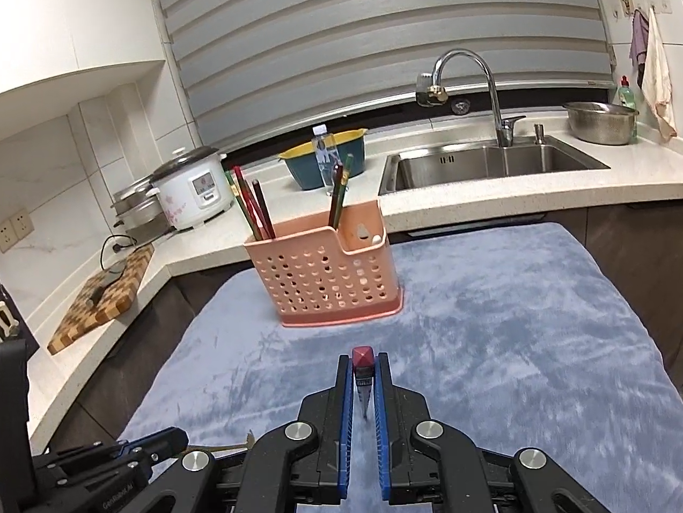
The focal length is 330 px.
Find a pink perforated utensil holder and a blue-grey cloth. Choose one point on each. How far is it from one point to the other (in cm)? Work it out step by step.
Pink perforated utensil holder: pixel (322, 275), depth ≈ 42.3 cm
Blue-grey cloth: pixel (522, 348), depth ≈ 32.4 cm
Offset in the image plane ≈ 23.6 cm
Depth offset = 42.3 - 32.4 = 9.9 cm
Distance = √(offset in the image plane² + depth offset²) = √(23.6² + 9.9²) = 25.6 cm
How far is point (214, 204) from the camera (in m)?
0.946
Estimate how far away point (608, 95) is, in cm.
88.9
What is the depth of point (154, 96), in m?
1.017
